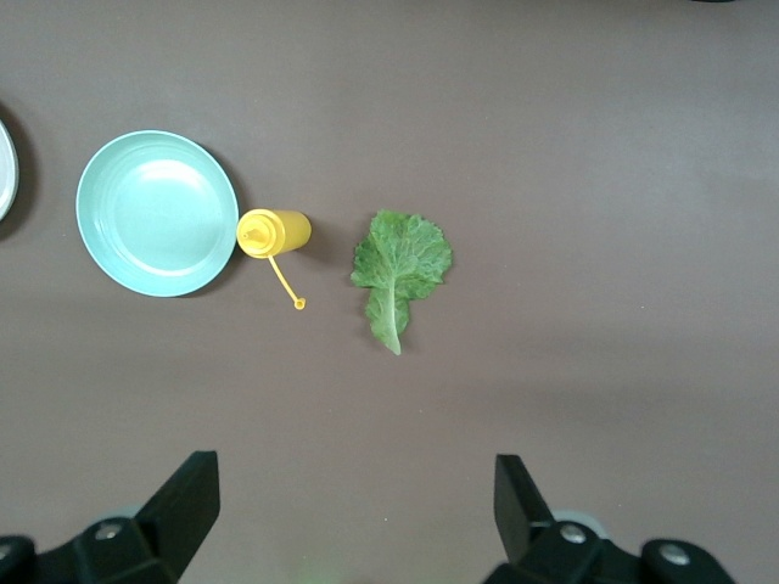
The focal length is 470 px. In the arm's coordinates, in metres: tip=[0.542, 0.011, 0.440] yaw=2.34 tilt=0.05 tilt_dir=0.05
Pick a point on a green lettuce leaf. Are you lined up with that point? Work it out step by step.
Green lettuce leaf: pixel (404, 256)
Spot straight below the gripper: (391, 291)
Error right in the picture ~ 0.017 m
Error up in the picture ~ 0.042 m
Picture right, in the arm's axes = (cos(yaw), sin(yaw)) = (cos(2.34), sin(2.34)) = (-0.696, 0.718)
Picture up, in the arm's axes = (-sin(yaw), cos(yaw)) = (-0.718, -0.696)
Move = error right * picture right + error up * picture up = 0.017 * (-0.696, 0.718) + 0.042 * (-0.718, -0.696) = (-0.042, -0.017) m
Target = tip + move = (0.542, 0.011) + (-0.042, -0.017) = (0.500, -0.006) m
Distance to move = sqrt((-0.042)**2 + (-0.017)**2) = 0.045 m
Lined up (within 0.02 m)? 0.045 >= 0.02, so no
